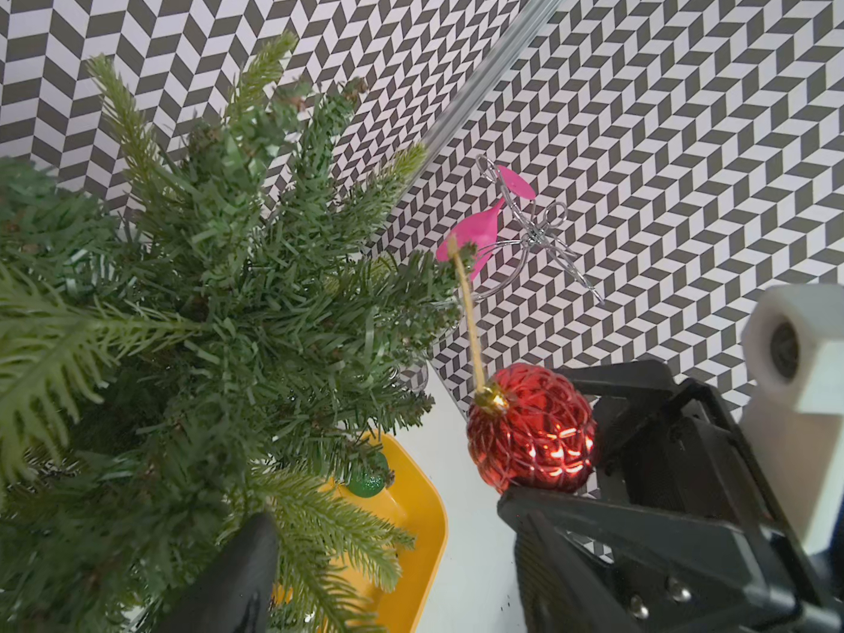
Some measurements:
The axial distance from the jaws to the red patterned ornament is 6.1 cm.
The lateral shift required before the jaws line up with the red patterned ornament is 6.4 cm to the right.
